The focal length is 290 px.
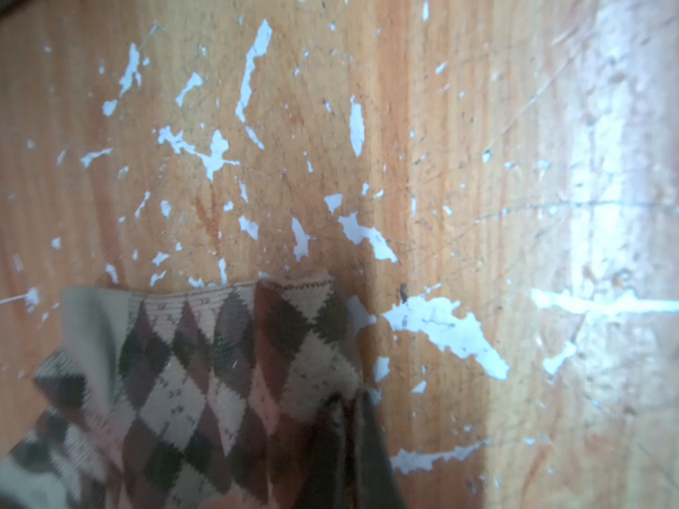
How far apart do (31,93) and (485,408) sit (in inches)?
9.61

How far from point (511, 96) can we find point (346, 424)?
95 mm

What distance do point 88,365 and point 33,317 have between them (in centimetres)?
7.2

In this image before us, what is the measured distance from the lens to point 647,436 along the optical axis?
2.95 inches

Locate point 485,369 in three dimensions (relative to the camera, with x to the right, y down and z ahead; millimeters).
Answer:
(45, 33, 87)

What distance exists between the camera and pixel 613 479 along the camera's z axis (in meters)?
0.079

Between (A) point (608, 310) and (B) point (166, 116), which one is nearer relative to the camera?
(A) point (608, 310)

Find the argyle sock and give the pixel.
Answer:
[214, 374]

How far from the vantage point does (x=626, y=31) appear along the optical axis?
6.4 centimetres

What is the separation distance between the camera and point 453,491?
0.097 meters

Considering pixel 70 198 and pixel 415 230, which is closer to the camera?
pixel 415 230

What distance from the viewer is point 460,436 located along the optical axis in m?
0.093

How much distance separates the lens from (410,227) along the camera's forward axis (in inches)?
3.49

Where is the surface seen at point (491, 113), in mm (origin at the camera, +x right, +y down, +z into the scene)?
(42, -36, 76)

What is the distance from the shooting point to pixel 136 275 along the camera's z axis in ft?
0.453

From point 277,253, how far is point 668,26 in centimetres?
11.8

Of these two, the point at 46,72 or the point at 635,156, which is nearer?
the point at 635,156

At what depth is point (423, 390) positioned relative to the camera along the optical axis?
3.74 inches
